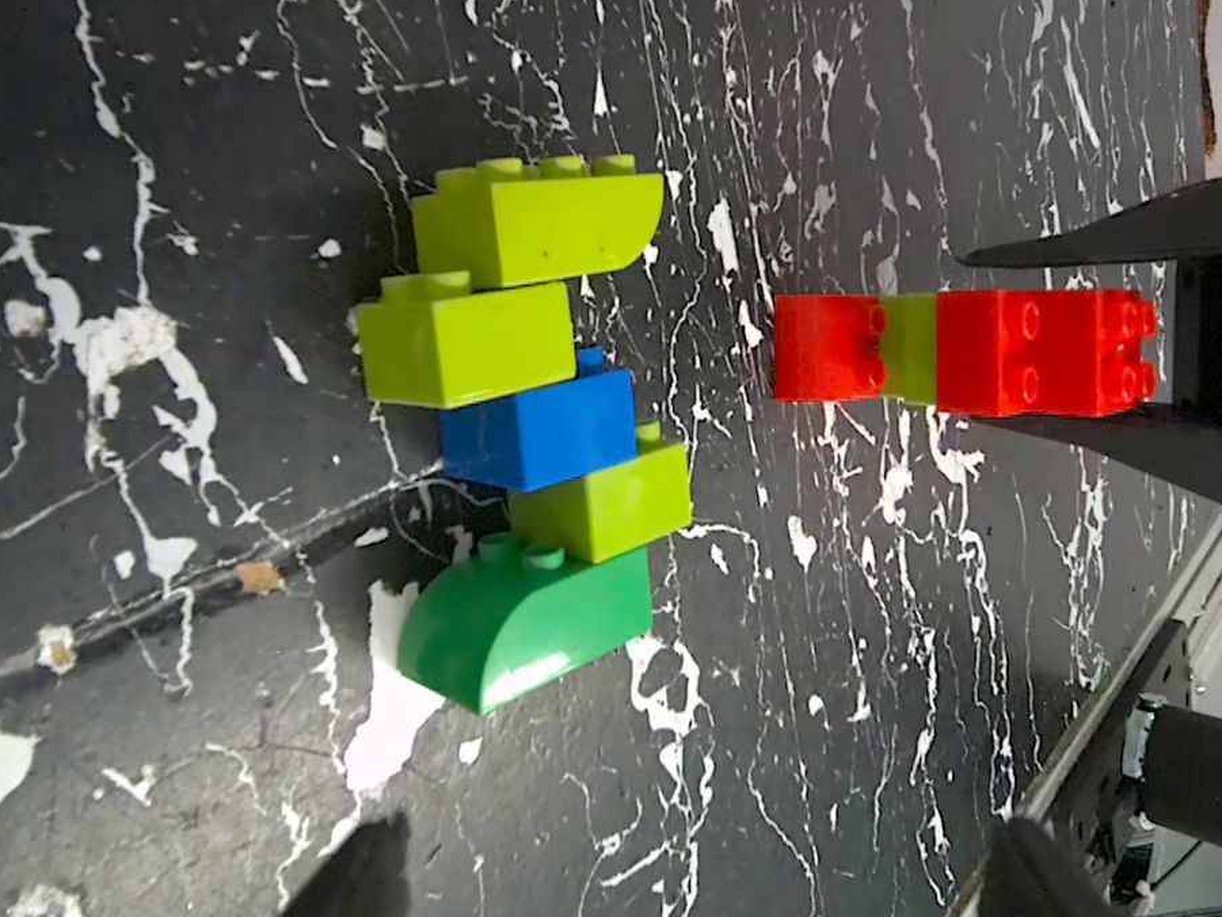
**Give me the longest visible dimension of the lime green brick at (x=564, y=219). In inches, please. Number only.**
2.1

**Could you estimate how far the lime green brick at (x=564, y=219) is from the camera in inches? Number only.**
7.3

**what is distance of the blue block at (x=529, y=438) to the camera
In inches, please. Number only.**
7.1

